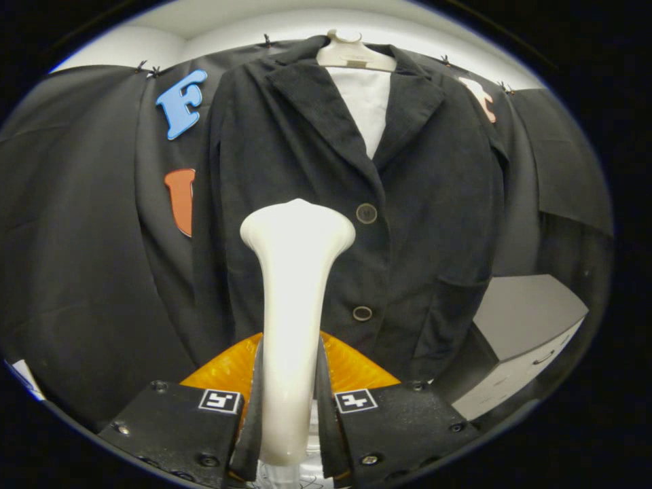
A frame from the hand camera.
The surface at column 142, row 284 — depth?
~61.7 centimetres
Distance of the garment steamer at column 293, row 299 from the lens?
~12.2 centimetres
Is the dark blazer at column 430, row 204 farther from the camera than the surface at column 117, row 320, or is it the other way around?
the surface at column 117, row 320
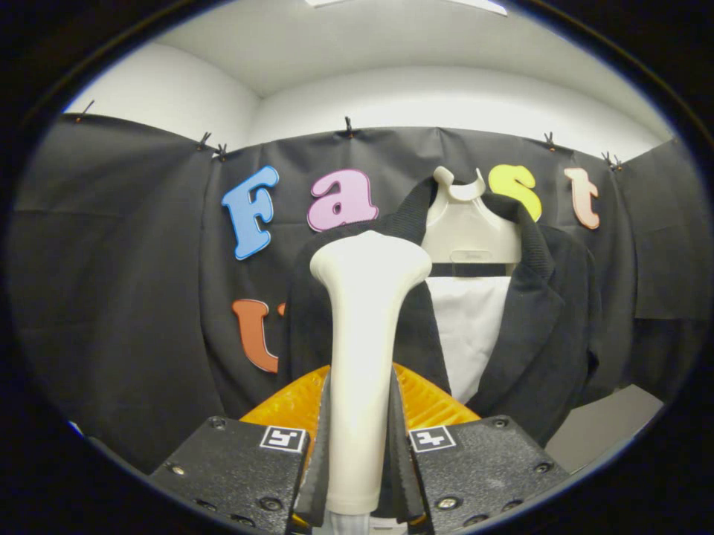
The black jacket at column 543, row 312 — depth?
~18.6 centimetres
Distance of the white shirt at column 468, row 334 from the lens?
~20.8 centimetres
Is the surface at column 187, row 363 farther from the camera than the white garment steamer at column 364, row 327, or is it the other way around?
the surface at column 187, row 363
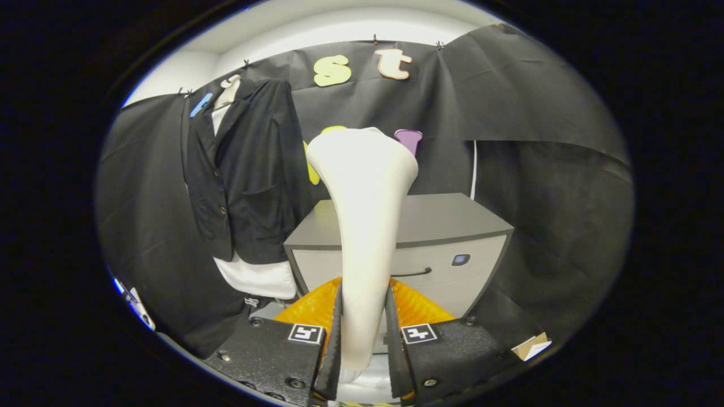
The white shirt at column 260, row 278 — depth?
~45.7 centimetres
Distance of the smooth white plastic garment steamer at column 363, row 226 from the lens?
~12.5 centimetres
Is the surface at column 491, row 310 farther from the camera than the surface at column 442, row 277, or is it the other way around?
the surface at column 491, row 310
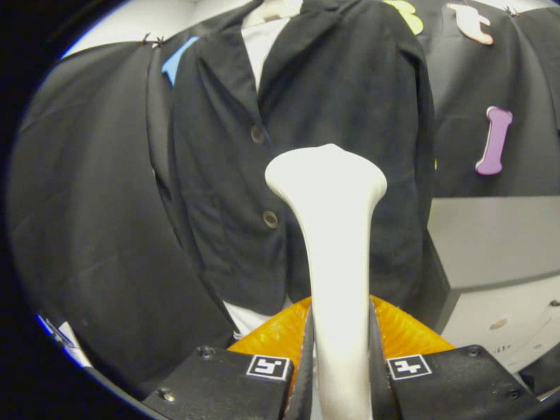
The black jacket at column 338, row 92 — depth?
~24.1 centimetres
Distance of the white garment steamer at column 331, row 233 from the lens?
~12.5 centimetres
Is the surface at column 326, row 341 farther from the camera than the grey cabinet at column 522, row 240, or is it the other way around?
the grey cabinet at column 522, row 240
